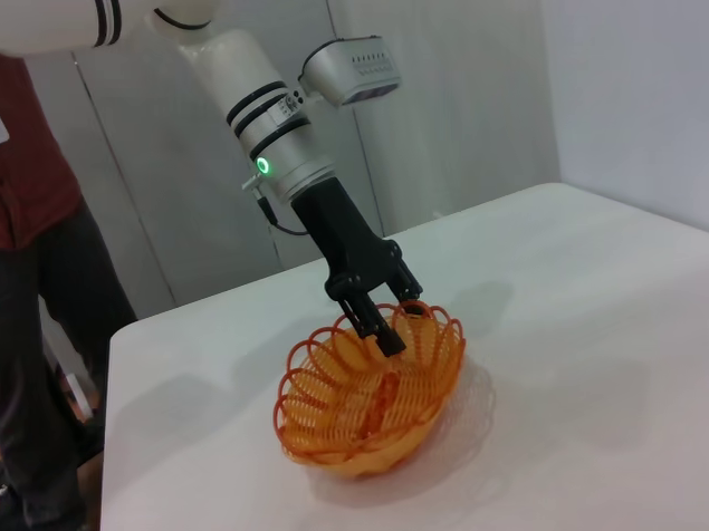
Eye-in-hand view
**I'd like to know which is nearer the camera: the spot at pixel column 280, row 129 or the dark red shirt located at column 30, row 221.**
The spot at pixel column 280, row 129

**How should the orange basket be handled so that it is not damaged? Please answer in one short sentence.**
Apply gentle pressure so that its looped rim is not bent or crushed.

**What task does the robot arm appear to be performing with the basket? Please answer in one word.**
Grasping

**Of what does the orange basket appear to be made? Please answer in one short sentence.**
It appears to be made of thin woven strips.

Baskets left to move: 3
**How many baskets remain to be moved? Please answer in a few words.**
3 baskets

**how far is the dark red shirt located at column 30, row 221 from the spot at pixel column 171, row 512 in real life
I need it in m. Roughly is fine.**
0.96 m

